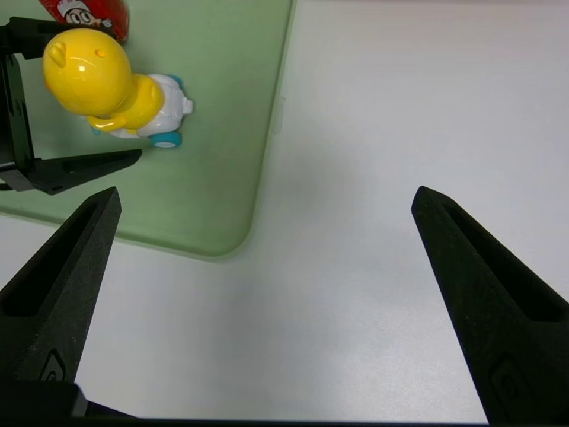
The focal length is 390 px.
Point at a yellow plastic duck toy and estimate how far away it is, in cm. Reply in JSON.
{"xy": [135, 105], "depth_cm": 28.1}
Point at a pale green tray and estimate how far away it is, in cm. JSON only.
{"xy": [211, 42], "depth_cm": 33.1}
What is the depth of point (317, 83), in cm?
30.8
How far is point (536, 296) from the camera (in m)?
0.07
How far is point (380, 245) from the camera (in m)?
0.29
